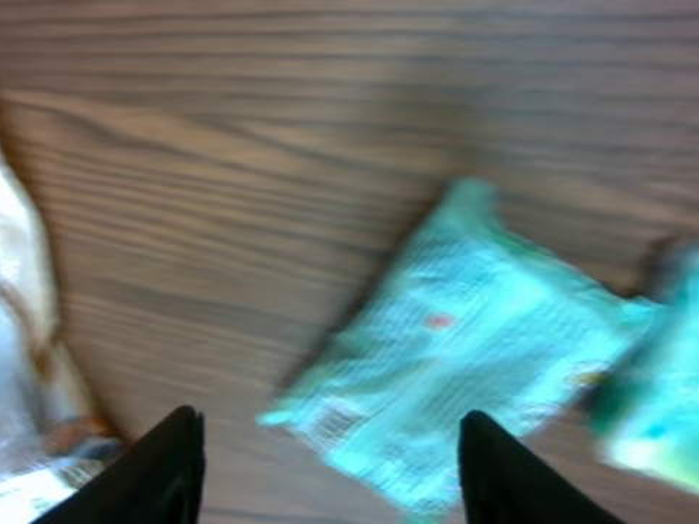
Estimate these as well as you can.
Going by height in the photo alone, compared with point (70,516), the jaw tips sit higher.
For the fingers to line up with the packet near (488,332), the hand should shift 4.3 centimeters to the right.
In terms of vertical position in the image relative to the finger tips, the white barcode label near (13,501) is further down.
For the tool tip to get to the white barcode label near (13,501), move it 13.7 centimeters to the left, 10.1 centimeters down and 6.2 centimeters forward.
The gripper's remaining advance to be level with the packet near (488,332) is 4.8 centimeters.
